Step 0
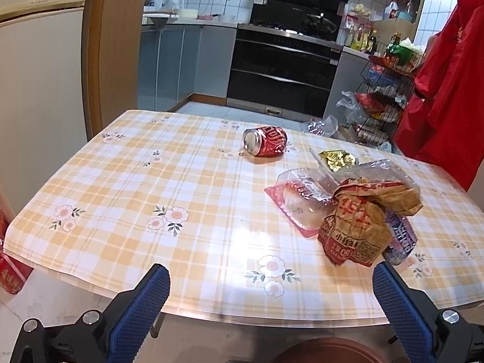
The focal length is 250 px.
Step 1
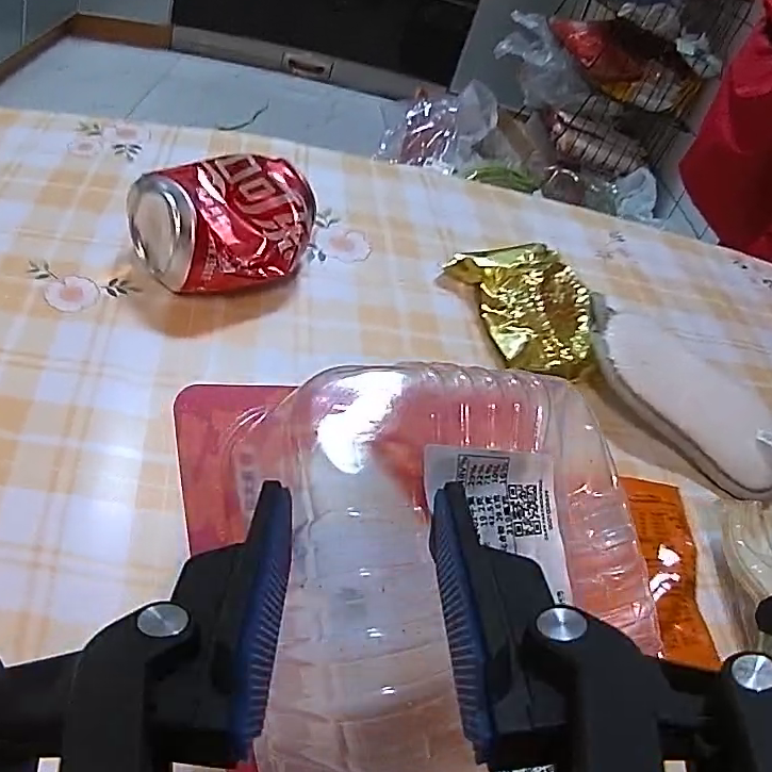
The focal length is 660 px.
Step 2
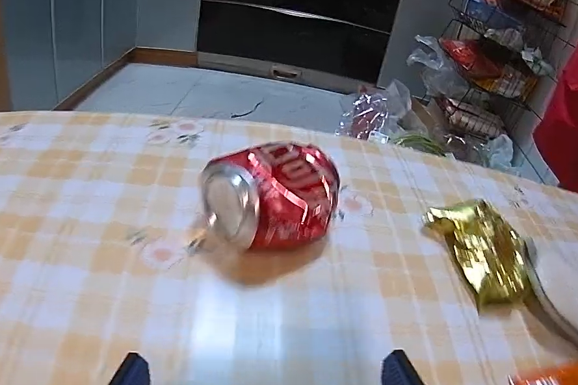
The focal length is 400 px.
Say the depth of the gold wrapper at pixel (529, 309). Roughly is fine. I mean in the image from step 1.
39 cm
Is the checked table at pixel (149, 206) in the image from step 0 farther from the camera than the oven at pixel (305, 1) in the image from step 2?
no
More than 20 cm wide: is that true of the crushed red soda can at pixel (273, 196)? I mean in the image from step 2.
no
